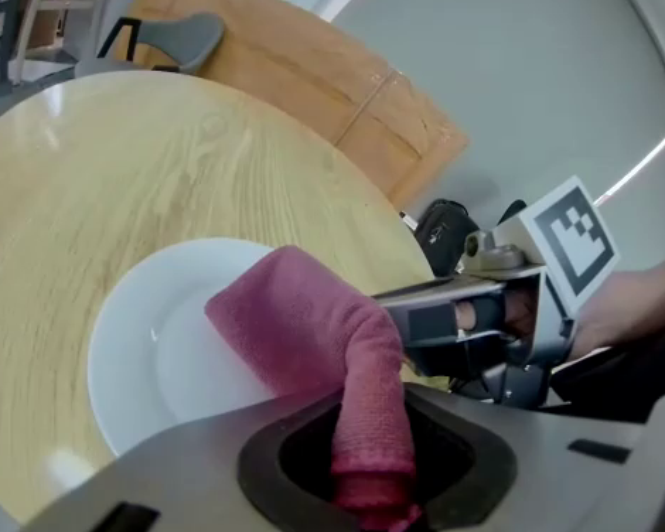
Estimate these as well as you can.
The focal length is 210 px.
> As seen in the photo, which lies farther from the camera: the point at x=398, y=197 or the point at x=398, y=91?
The point at x=398, y=197
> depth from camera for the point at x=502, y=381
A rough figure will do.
Roughly 10 cm
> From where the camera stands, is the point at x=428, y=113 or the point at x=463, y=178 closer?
The point at x=428, y=113
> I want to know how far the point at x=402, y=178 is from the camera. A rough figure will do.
Roughly 84 cm
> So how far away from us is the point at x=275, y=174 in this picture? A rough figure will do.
Roughly 25 cm
